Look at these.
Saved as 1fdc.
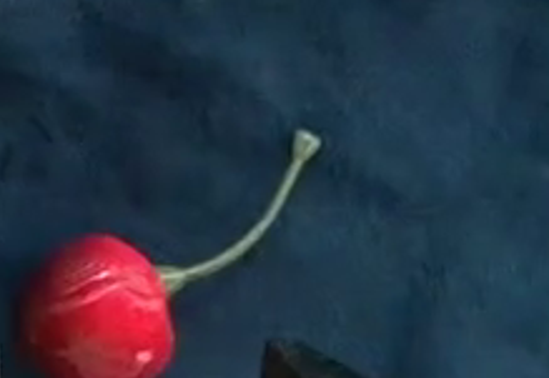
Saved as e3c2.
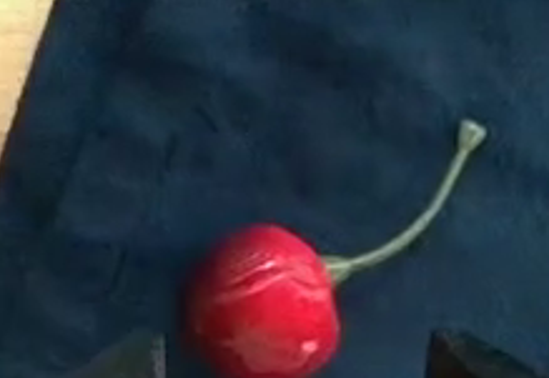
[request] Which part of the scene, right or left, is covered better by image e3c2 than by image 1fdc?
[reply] left
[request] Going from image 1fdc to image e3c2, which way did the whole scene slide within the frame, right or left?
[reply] right
